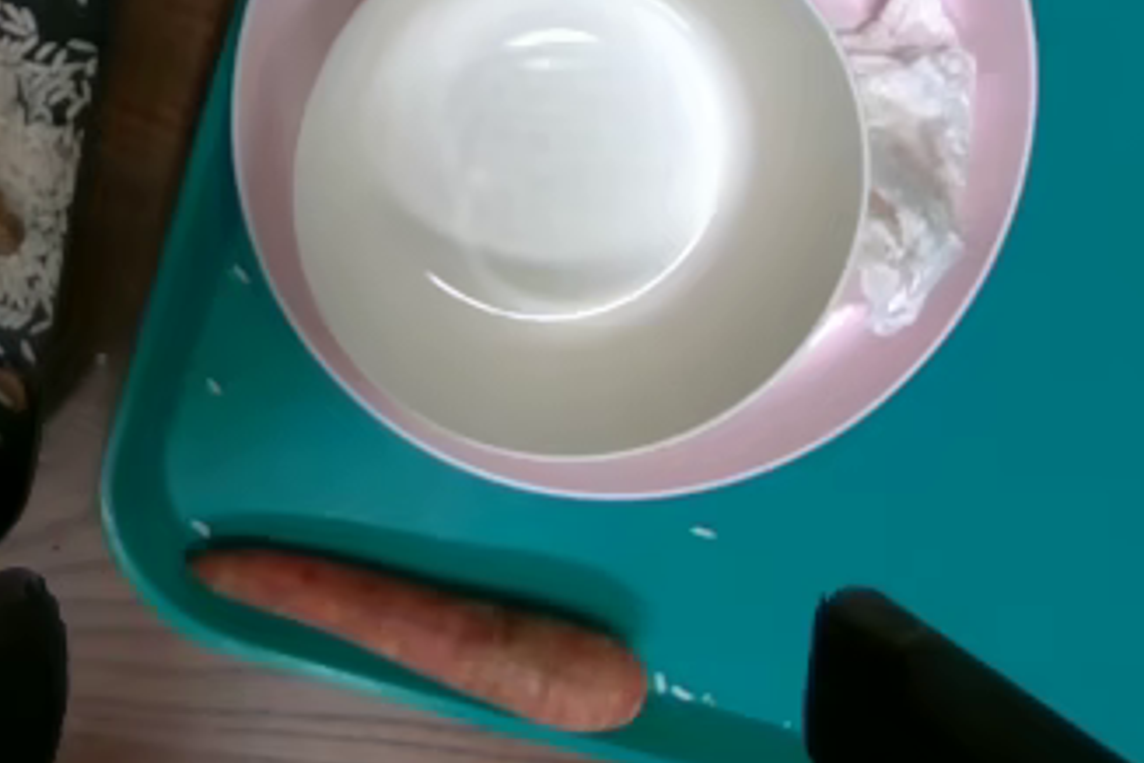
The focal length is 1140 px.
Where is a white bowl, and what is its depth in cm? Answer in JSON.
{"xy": [582, 190], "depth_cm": 28.1}
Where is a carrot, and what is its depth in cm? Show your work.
Location: (544, 666)
Edges: (196, 553), (641, 702)
Size in the image = sqrt((641 - 196)^2 + (702 - 553)^2) = 469 px
Actual size ≈ 12.4 cm
Distance = focal length * actual size / size in the image = 1140 * 12.4 / 469 = 30.1 cm
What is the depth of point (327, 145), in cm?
26.5
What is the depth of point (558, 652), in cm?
29.6
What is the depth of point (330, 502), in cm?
30.5
